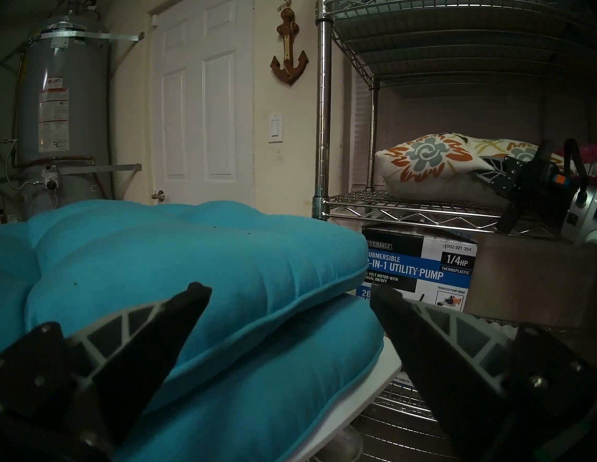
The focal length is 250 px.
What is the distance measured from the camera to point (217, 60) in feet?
3.71

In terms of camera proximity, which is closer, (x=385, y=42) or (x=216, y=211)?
(x=216, y=211)

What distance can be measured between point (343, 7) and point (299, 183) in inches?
26.91

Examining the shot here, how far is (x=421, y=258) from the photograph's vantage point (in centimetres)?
44.1

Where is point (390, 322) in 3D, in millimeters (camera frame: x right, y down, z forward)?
(34, 34, 93)

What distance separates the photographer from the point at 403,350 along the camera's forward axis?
87mm

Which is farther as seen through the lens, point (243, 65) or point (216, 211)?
point (243, 65)

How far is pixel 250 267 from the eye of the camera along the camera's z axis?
7.02 inches

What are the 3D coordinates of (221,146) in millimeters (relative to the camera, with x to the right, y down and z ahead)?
(-381, -418, 1220)

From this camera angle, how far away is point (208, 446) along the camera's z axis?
0.448 feet

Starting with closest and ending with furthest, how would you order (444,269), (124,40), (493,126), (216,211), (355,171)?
(216,211) → (444,269) → (493,126) → (355,171) → (124,40)

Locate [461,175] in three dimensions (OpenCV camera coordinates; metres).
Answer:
(0.249, -0.085, 0.367)

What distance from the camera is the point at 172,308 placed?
3.34 inches

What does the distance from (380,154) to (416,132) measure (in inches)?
23.38

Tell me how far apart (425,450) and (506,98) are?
1164 mm

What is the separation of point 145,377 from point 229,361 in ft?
0.34

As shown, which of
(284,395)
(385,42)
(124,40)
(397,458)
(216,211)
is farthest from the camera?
(124,40)

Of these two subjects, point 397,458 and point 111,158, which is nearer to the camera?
point 397,458

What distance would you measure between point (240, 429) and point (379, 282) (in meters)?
0.39

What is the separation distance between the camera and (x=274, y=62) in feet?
3.12

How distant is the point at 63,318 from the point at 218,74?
4.409ft

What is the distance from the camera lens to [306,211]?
3.440ft

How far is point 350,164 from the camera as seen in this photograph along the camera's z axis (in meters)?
0.97
